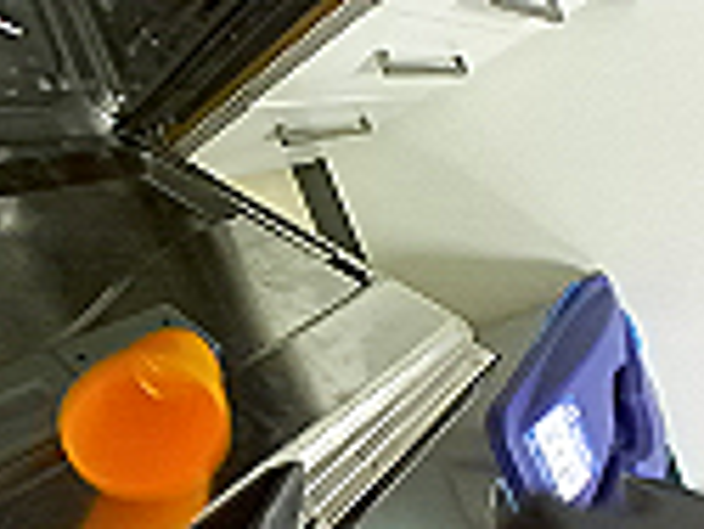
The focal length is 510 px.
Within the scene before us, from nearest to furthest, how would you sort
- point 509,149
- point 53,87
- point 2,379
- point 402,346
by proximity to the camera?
point 2,379 → point 402,346 → point 53,87 → point 509,149

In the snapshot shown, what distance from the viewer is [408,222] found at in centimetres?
122.4

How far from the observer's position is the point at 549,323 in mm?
795

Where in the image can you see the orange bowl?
[143, 424]

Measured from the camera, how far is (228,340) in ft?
1.502

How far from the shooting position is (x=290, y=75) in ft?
2.180

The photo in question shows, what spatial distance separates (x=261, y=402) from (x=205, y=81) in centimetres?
51.3

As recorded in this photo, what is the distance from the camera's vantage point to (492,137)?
102.9cm

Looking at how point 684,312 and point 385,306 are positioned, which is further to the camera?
point 684,312

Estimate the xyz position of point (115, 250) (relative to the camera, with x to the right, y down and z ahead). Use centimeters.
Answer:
(-27.2, -1.6, 59.9)

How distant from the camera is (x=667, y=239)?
89.7 centimetres

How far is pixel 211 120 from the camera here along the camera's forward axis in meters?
0.764

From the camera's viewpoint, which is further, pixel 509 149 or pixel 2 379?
pixel 509 149

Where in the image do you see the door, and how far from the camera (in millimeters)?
(385,402), 421 millimeters

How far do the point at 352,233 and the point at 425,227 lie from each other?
22.1 centimetres

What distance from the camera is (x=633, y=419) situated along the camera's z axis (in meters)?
0.781

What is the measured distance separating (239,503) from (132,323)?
0.369 metres

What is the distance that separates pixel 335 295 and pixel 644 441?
56.9 cm

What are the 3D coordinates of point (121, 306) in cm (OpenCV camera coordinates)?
(-22.1, 4.1, 50.0)
